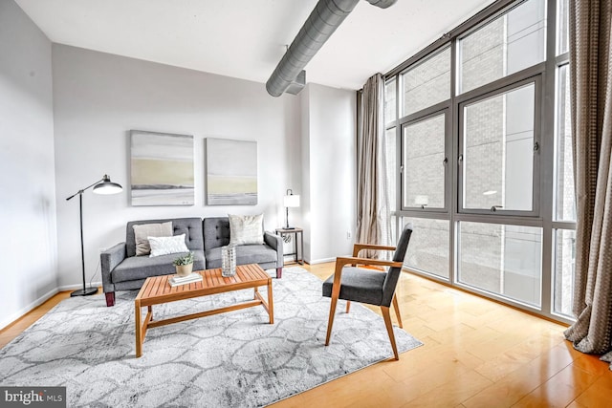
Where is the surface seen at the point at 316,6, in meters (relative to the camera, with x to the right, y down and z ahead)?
(0.09, -1.77, 2.25)

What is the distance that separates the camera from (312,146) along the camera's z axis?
4.11m

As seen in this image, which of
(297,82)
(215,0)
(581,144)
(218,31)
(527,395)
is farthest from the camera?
(297,82)

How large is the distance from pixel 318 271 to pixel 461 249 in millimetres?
1867

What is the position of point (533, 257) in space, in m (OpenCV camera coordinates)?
(2.15, 0.51, 2.38)

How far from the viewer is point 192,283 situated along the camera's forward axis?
2.04m

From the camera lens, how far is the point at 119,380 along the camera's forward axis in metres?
1.52

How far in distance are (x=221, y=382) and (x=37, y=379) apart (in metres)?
1.13

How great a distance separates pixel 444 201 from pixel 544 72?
151cm

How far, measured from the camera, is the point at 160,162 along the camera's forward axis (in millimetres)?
3459

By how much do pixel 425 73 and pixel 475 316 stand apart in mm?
3059

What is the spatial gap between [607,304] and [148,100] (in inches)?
197

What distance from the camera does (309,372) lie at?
158 cm

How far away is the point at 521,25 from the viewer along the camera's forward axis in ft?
8.02

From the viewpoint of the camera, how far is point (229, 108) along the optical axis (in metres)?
3.90

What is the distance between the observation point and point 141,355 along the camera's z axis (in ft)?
5.73

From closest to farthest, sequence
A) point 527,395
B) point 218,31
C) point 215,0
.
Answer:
point 527,395 → point 215,0 → point 218,31

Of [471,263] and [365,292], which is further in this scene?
[471,263]

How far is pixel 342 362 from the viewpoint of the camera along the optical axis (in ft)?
5.46

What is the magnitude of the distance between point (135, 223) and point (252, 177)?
1681 mm

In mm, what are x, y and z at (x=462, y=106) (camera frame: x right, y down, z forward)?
(1807, -1127, 2906)

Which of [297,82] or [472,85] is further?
[297,82]

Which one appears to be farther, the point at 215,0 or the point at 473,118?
the point at 473,118
